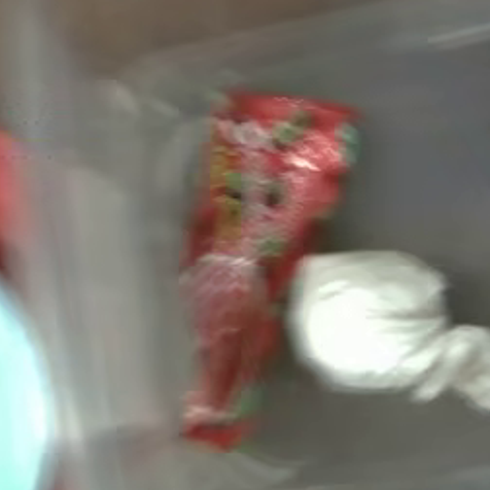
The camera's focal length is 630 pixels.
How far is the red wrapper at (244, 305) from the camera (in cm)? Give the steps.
True span: about 13.3 cm
Endpoints: (212, 444), (294, 97)
Apparent span = sqrt((294 - 212)^2 + (444 - 97)^2) = 357 px
Depth = focal length * true span / apparent span = 630 * 13.3 / 357 = 23.5 cm
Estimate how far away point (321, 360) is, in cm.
21.6
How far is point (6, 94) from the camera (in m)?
0.267
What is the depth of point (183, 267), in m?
0.244
